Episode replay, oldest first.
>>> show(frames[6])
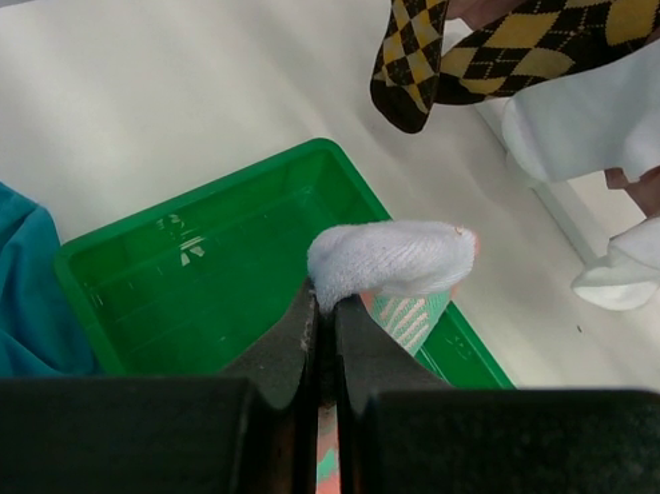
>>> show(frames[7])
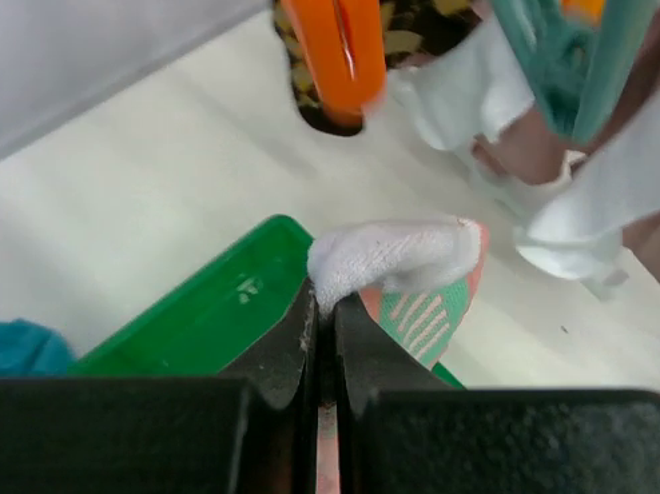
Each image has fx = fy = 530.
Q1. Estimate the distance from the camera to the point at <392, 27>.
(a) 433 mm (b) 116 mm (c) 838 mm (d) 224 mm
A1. (a) 433 mm

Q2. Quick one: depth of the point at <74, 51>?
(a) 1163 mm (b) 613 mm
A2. (b) 613 mm

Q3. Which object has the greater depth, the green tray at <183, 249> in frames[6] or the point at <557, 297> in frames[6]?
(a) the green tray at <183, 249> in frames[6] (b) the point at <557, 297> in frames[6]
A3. (b) the point at <557, 297> in frames[6]

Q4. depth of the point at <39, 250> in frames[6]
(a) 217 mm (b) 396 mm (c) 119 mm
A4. (b) 396 mm

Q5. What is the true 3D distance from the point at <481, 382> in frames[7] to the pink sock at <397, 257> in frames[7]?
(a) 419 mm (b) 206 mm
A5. (a) 419 mm

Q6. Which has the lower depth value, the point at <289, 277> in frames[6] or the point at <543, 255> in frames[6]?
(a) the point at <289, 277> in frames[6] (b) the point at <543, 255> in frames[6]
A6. (a) the point at <289, 277> in frames[6]

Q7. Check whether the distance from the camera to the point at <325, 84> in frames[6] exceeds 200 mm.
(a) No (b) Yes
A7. (b) Yes

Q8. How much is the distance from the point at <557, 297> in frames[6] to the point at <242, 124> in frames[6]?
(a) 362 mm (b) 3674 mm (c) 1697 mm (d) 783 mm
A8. (a) 362 mm

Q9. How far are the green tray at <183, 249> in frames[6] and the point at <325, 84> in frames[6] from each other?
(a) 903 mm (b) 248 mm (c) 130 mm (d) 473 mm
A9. (b) 248 mm

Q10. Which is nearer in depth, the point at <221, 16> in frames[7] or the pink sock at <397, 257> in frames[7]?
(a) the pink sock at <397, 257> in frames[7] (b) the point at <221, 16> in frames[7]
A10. (a) the pink sock at <397, 257> in frames[7]

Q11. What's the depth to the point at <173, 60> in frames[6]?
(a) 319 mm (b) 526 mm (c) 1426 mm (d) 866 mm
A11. (b) 526 mm

